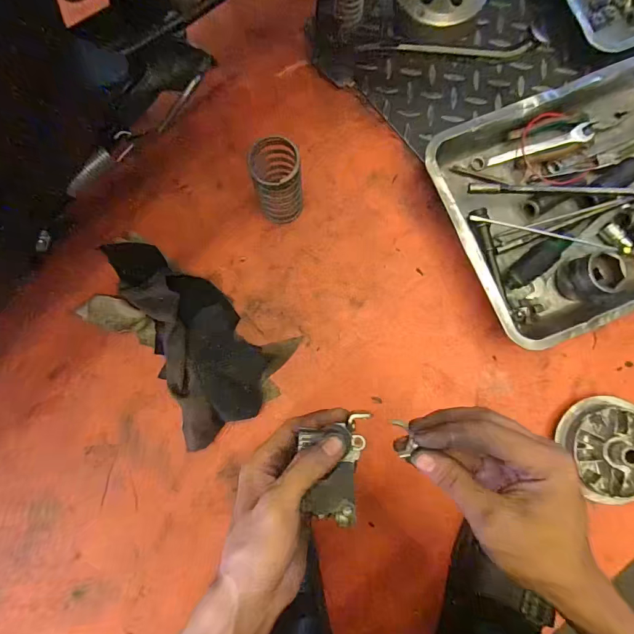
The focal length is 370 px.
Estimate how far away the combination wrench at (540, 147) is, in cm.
48.6
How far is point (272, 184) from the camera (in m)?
0.419
